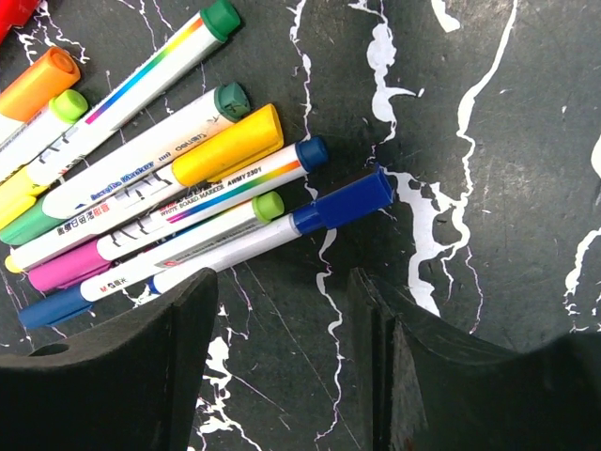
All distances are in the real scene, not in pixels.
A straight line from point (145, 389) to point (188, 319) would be 3.2 cm long.
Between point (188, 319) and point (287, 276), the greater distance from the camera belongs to point (287, 276).
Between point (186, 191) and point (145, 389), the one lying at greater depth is point (186, 191).
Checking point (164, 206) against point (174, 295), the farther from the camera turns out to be point (164, 206).
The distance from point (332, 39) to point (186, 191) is 7.5 cm.
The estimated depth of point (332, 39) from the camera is 12.3 cm.
